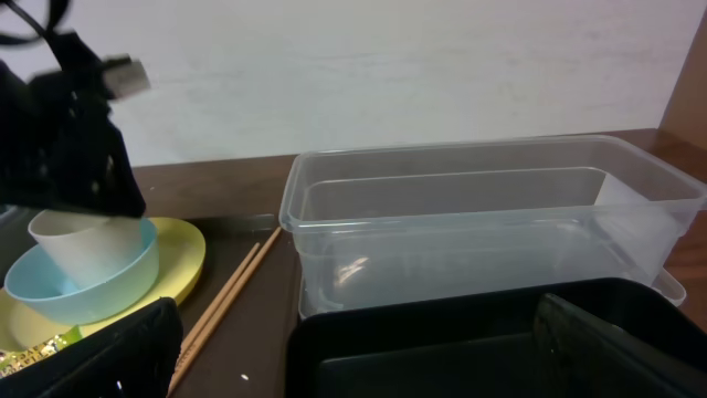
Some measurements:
Input: which direction should the robot hand go, and how much, to face the black tray at (447, 347) straight on
Answer in cm. Return JSON. Use signs: + is right and up.
Output: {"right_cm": 7.2, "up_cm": -14.1}
Input: Does reaching the yellow plate at (28, 327) mean moving the hand left or right? Return JSON.
Output: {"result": "left"}
Input: if the hand moves 9.9 cm straight ahead, does it still fall short of the black tray at (447, 347)
Return JSON.
Output: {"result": true}
Input: how far forward along the tool axis is the yellow plate at (28, 327) relative to the finger tips
Answer in cm. Return JSON.
Output: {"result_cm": 16.2}
